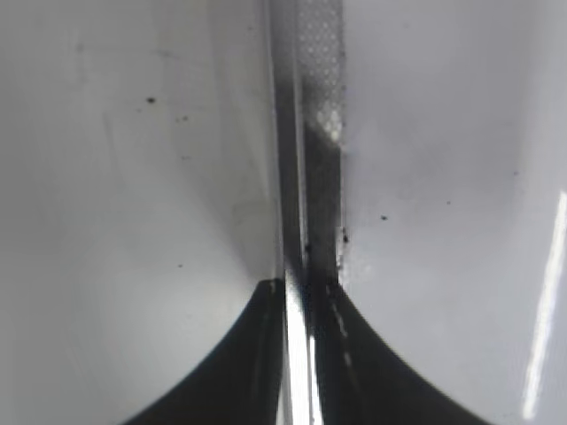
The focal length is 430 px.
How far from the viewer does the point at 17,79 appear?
109mm

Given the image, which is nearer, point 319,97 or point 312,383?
point 319,97

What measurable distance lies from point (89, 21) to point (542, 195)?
0.419ft

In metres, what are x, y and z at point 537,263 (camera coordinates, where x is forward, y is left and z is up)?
(0.131, -0.075, -0.019)

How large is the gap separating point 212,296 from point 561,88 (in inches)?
4.44

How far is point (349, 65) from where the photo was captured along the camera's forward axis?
0.106m

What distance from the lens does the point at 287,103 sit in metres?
0.106

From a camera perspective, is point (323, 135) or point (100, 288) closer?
point (323, 135)

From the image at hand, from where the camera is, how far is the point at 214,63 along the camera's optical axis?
0.347 ft

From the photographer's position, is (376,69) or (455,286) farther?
(455,286)

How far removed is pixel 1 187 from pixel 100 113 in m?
0.035

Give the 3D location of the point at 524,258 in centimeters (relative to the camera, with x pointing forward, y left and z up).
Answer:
(13.0, -7.1, -1.8)

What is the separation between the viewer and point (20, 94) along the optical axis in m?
0.110

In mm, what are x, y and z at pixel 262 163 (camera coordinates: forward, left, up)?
(114, 5, 9)

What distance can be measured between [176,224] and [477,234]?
0.282 feet

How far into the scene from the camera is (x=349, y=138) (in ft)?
0.363

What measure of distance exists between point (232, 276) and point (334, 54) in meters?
0.070

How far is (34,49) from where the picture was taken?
0.350ft

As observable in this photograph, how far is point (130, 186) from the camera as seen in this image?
0.393 feet

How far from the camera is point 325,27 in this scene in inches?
3.99

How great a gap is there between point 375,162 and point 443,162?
0.063 ft
